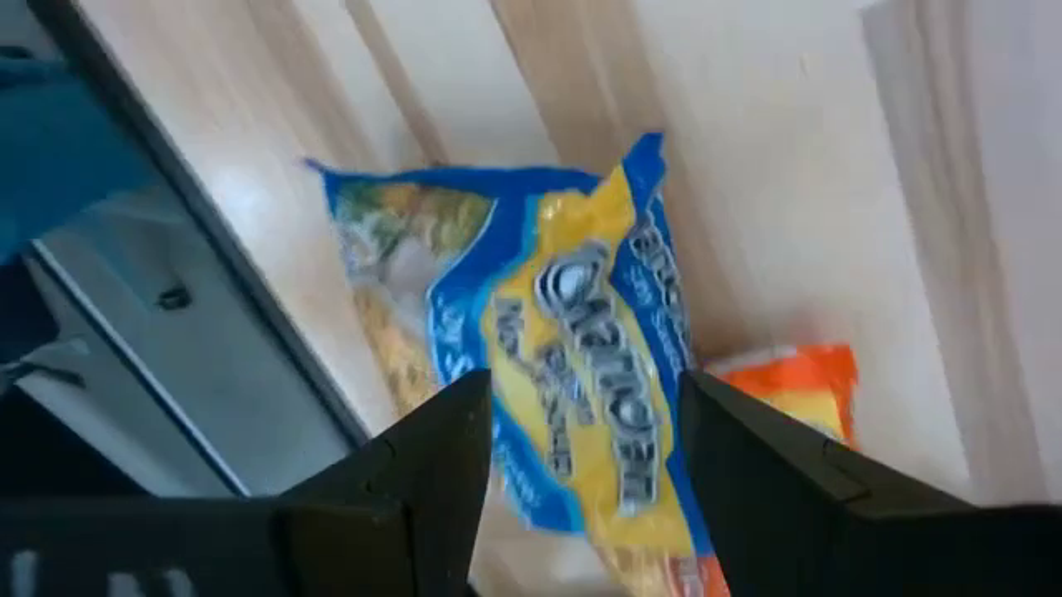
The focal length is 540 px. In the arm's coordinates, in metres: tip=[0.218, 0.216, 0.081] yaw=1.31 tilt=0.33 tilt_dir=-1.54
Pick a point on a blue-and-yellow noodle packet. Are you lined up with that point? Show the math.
Blue-and-yellow noodle packet: pixel (565, 382)
Where the gripper would land: (620, 325)
Gap right in the picture ≈ -0.014 m
Gap up in the picture ≈ -0.019 m
Picture right, in the arm's axes = (cos(yaw), sin(yaw)) = (cos(1.31), sin(1.31)) = (0.258, 0.966)
Picture up, in the arm's axes = (-sin(yaw), cos(yaw)) = (-0.966, 0.258)
Move = gap right × picture right + gap up × picture up = -0.014 × (0.258, 0.966) + (-0.019) × (-0.966, 0.258) = (0.015, -0.018) m
New position = tip + move = (0.218, 0.216) + (0.015, -0.018) = (0.233, 0.198) m
Length of the move = √(0.015² + (-0.018)²) = 0.023 m
Lined up (within 0.02 m)? 0.023 ≥ 0.02, so no
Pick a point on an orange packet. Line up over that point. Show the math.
Orange packet: pixel (789, 390)
Where the gripper would land: (620, 325)
Gap right in the picture ≈ 0.048 m
Gap up in the picture ≈ -0.032 m
Picture right, in the arm's axes = (cos(yaw), sin(yaw)) = (cos(1.31), sin(1.31)) = (0.258, 0.966)
Picture up, in the arm's axes = (-sin(yaw), cos(yaw)) = (-0.966, 0.258)
Move = gap right × picture right + gap up × picture up = 0.048 × (0.258, 0.966) + (-0.032) × (-0.966, 0.258) = (0.043, 0.038) m
New position = tip + move = (0.218, 0.216) + (0.043, 0.038) = (0.261, 0.254) m
Length of the move = √(0.043² + 0.038²) = 0.057 m
Lined up already (within 0.02 m)? 0.057 ≥ 0.02, so no
